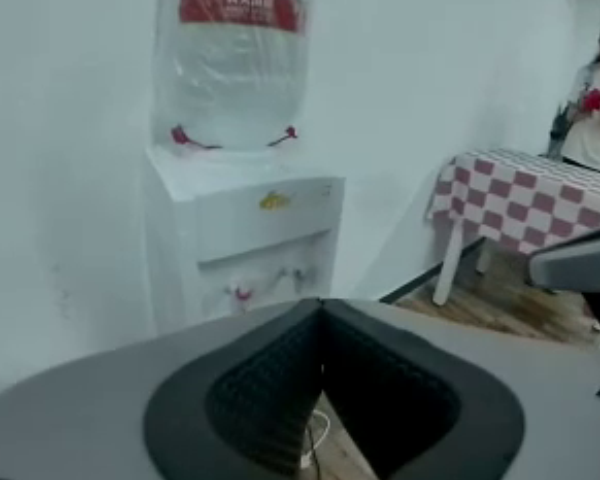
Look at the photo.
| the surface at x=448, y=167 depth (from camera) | 1196 mm |
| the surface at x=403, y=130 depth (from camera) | 976 mm |
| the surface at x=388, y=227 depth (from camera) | 1174 mm |
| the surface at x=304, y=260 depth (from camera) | 583 mm |
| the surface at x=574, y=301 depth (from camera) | 1414 mm |
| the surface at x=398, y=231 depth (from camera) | 1230 mm |
